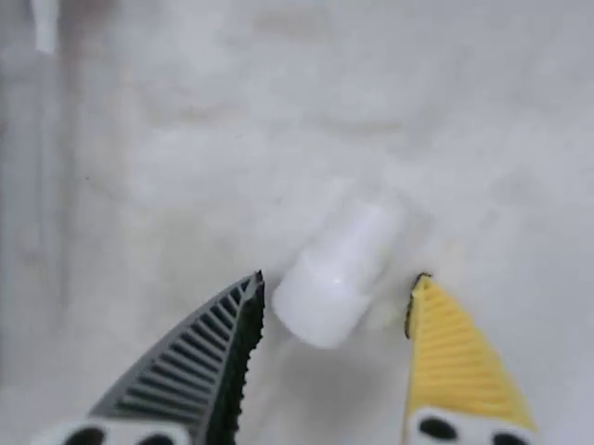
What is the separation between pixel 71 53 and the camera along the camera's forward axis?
4.98 inches

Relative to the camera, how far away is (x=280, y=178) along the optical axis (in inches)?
5.22

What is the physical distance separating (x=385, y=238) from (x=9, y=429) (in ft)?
0.598

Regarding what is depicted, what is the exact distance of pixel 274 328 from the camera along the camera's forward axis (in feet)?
0.496

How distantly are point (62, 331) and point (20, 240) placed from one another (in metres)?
0.041

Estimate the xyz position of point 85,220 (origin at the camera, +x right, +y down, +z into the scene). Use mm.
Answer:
(-74, -2, 146)

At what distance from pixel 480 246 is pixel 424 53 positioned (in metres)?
0.061

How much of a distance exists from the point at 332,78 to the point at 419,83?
0.081 feet

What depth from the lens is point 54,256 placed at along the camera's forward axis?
0.150 meters

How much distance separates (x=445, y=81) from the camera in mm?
118

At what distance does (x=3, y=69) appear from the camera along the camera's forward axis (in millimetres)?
123

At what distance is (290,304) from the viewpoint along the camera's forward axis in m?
0.137

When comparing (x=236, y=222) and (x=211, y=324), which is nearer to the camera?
(x=211, y=324)

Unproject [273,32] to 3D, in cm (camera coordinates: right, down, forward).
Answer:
(-0.7, -5.4, 11.9)

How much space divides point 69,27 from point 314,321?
4.55 inches

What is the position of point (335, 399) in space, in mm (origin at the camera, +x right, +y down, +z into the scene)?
(14, 66, 158)

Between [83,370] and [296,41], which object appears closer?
[296,41]

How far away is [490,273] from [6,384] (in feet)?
0.617

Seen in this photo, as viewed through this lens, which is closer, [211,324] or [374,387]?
[211,324]

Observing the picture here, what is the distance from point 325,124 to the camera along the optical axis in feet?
0.412

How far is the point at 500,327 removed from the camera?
141 millimetres
